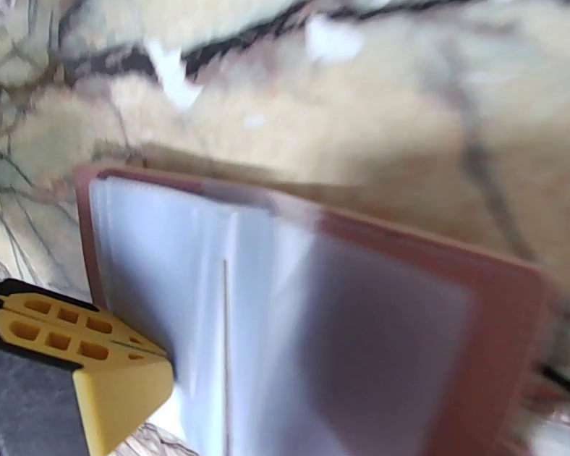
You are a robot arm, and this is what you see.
Is pixel 271,338 more distant from the camera than 90 millimetres?
A: No
B: Yes
Answer: B
How much distance separates the camera from pixel 244,440?
A: 282 millimetres
B: 141 millimetres
Answer: B
Tell me the distance between the camera and pixel 76,273.
A: 46 millimetres
B: 96 millimetres
C: 22 millimetres
D: 200 millimetres
Answer: D
